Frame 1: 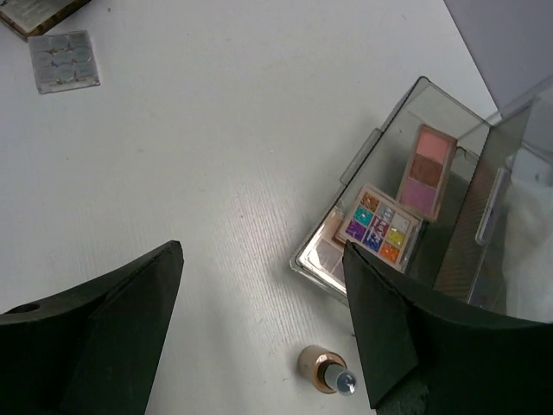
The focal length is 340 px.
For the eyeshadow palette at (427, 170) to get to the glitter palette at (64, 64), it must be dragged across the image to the left.
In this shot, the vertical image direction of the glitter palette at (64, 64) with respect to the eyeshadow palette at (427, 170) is up.
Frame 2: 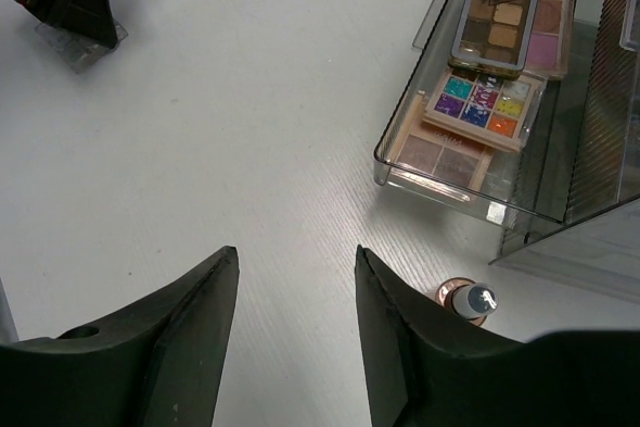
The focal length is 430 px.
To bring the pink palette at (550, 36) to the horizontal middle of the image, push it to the left.
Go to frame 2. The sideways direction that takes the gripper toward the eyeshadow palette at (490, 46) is right.
